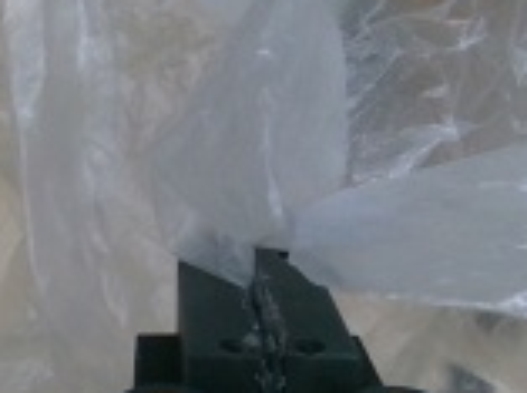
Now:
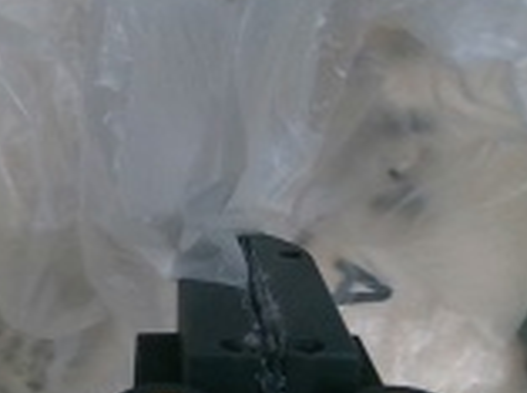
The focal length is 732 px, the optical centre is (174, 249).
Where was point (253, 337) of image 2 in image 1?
on the gripper
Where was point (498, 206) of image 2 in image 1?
out of view
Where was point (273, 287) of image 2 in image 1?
on the gripper
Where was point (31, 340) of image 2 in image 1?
out of view
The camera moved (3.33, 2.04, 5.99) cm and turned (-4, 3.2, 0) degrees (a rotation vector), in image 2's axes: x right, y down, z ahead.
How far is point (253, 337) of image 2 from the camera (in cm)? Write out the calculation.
Match in image 1: it moves with the camera, so can't triangulate
Depth by eye ≈ 8.8 cm
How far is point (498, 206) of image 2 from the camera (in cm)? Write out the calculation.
Match in image 1: out of view, so can't triangulate
Depth by eye ≈ 16.5 cm
